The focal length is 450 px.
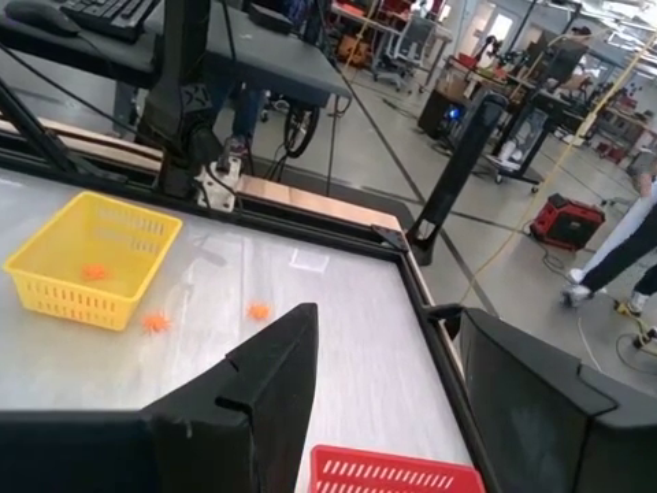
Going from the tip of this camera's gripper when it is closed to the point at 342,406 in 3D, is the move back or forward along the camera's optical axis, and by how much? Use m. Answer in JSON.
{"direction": "forward", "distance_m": 0.355}

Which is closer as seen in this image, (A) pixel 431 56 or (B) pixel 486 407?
(B) pixel 486 407

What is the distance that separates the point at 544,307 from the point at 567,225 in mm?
1077

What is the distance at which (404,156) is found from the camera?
417.8 cm

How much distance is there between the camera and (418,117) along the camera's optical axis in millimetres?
5140

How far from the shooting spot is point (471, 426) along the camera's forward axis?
478 mm

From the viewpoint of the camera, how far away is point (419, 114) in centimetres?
514.5

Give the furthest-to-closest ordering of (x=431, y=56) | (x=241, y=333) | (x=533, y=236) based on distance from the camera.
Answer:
(x=431, y=56) > (x=533, y=236) > (x=241, y=333)

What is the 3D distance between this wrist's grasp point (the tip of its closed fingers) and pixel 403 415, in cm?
41.0

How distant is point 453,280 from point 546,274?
0.97m

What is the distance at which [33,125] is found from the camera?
55.5 centimetres

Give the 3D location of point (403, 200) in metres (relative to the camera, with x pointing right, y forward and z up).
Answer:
(0.551, 3.239, 0.337)

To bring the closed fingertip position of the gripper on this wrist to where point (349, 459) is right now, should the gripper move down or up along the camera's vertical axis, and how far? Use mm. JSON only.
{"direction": "down", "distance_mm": 150}

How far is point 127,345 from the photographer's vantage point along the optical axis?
434 mm

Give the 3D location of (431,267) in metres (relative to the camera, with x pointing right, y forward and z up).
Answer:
(0.612, 2.589, -0.125)

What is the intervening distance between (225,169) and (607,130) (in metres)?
5.01

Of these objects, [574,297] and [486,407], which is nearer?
[486,407]

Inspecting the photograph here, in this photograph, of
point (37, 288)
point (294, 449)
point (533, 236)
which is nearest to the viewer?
point (294, 449)

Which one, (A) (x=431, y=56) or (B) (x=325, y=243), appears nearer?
(B) (x=325, y=243)

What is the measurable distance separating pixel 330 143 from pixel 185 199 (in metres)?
3.14

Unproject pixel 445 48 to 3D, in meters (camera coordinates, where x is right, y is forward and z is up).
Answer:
(1.255, 4.666, 2.120)

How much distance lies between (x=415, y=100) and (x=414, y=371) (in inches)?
199.32

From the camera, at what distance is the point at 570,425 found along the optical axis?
59mm

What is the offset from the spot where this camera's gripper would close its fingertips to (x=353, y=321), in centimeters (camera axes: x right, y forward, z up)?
(1.7, 47.4, -7.9)

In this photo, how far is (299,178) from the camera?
293.0cm

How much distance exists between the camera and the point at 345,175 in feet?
10.63

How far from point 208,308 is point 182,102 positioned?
256 mm
